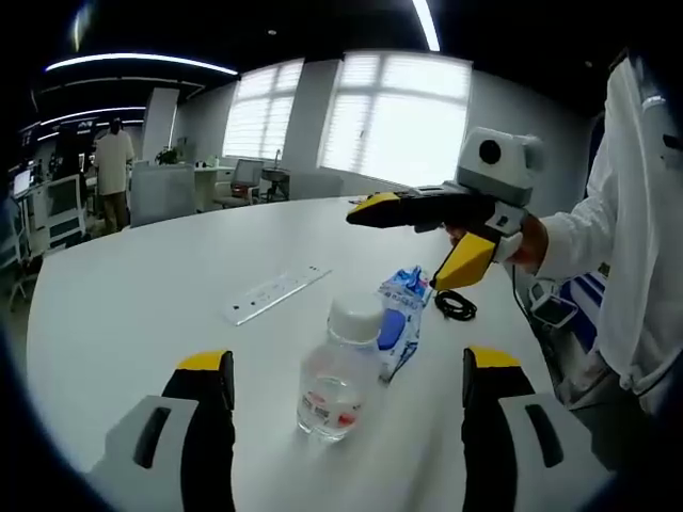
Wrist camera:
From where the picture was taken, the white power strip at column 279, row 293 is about 41 centimeters away.
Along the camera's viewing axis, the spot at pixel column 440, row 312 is 46 centimeters out.
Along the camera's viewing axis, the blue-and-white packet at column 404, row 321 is 39 centimeters out.
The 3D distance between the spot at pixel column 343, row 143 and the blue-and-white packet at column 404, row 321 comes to 273 centimeters.
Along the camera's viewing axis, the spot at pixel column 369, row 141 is 249 centimeters out.
